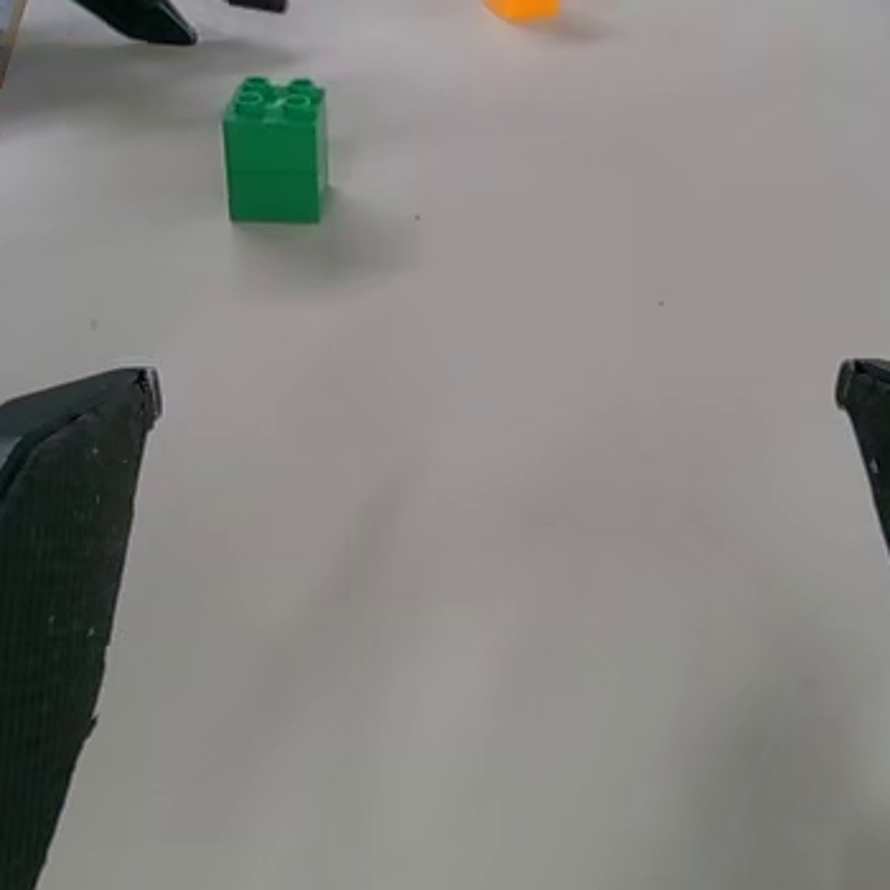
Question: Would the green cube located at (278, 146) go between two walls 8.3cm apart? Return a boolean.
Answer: True

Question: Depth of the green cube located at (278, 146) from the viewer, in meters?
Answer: 0.333m

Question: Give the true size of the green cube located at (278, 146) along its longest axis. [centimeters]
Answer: 4.8cm

